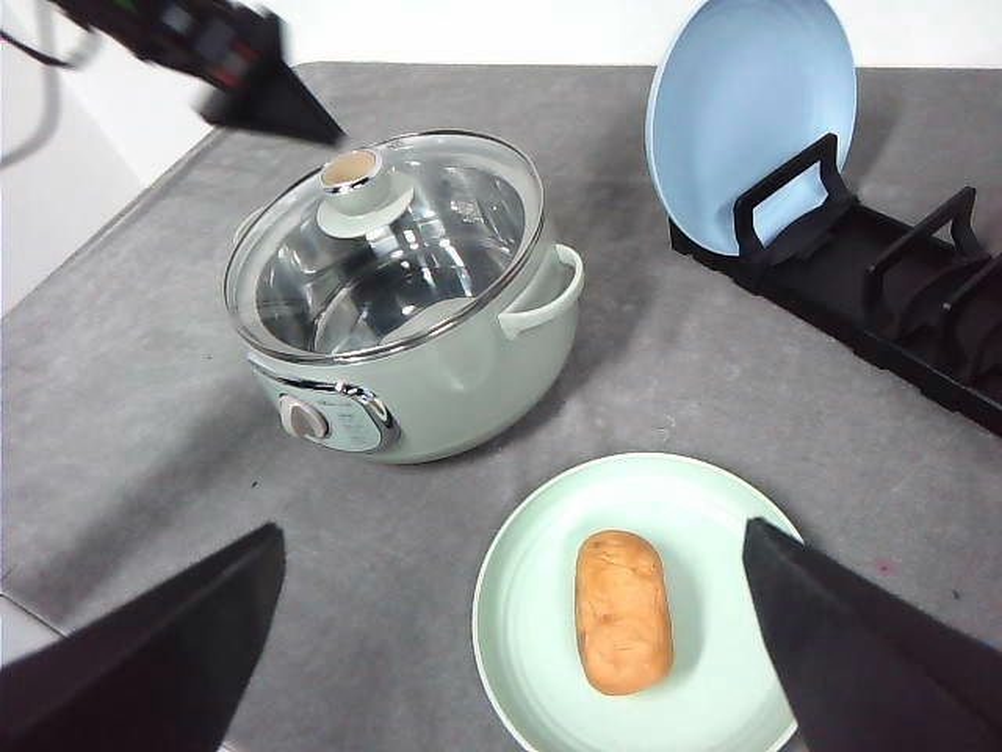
Prompt: Imagine someone sliding the pale green plate at (717, 704) over to the black dish rack at (913, 298). Right or left, in the image?
Response: Right.

Prompt: The black dish rack at (913, 298) is the destination. Which way should the orange-brown potato be pushed: left or right?
Response: Right.

Prompt: For the blue plate at (756, 77) to end up at the black dish rack at (913, 298), does it shift right or left?
Response: Right.

